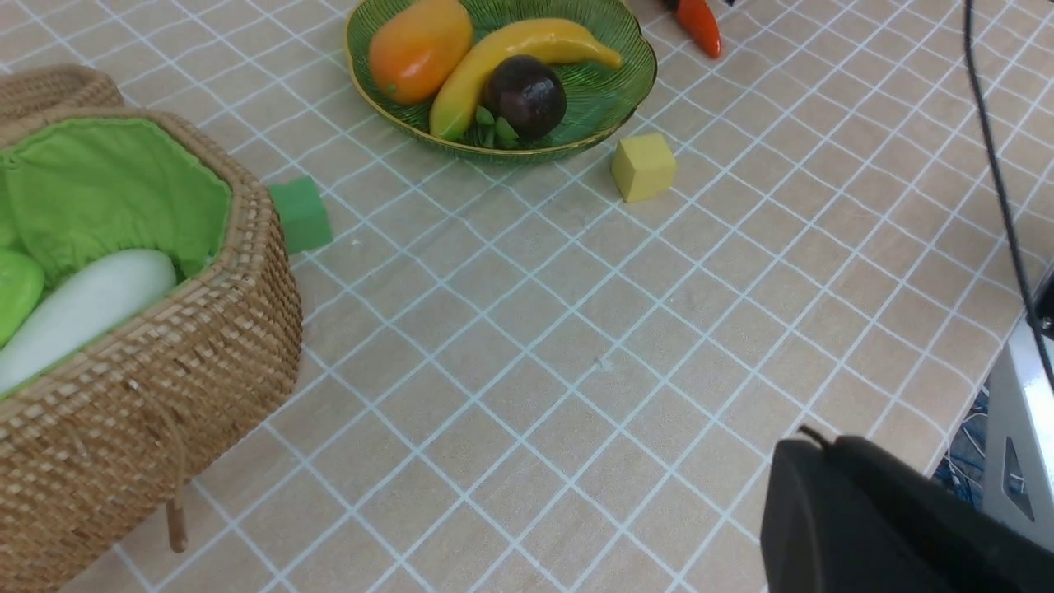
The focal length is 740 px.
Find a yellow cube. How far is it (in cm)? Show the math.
Location: (642, 165)
Edge pixels: (631, 137), (655, 195)
Apparent size = sqrt((655 - 631)^2 + (195 - 137)^2) = 63 px
Real size ≈ 4.9 cm
Depth = focal length * real size / apparent size = 740 * 4.9 / 63 = 57.6 cm
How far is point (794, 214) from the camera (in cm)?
59.5
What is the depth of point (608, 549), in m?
0.420
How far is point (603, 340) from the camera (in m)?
0.507
